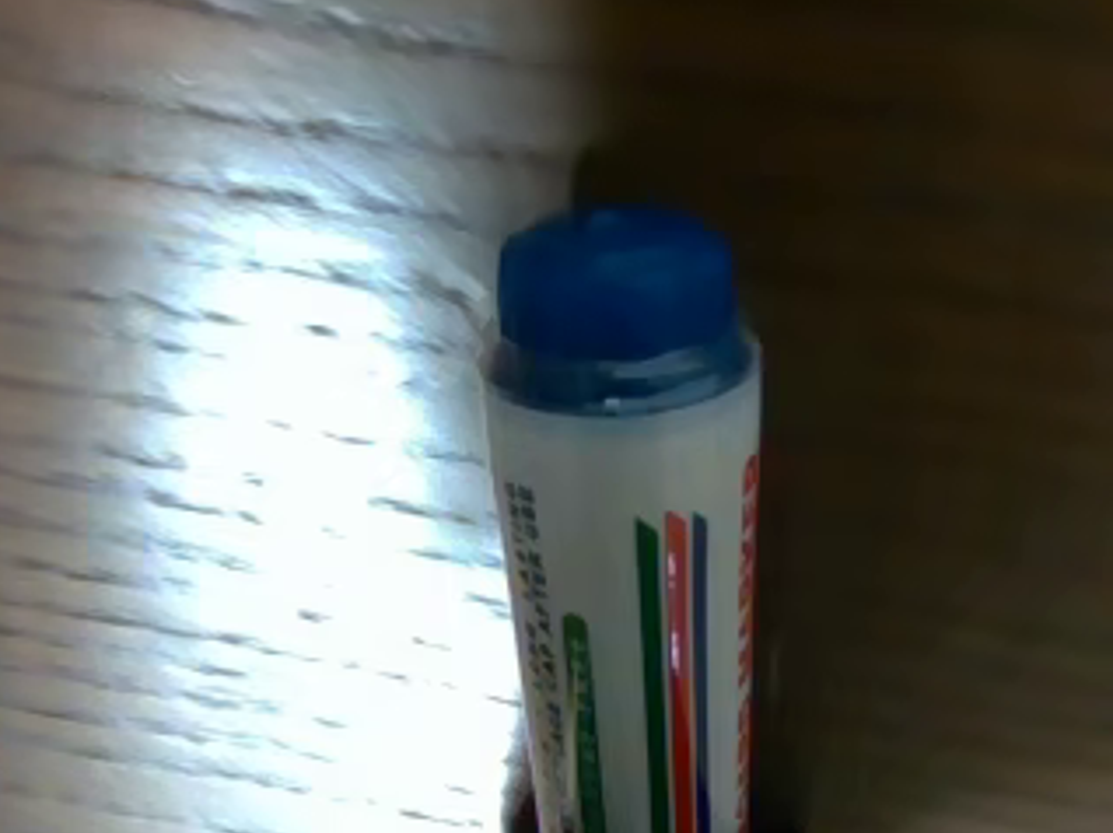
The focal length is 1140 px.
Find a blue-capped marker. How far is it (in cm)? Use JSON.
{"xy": [635, 561], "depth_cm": 6.1}
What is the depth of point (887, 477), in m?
0.077
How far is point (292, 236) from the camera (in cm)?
7.1
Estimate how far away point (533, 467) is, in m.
0.060
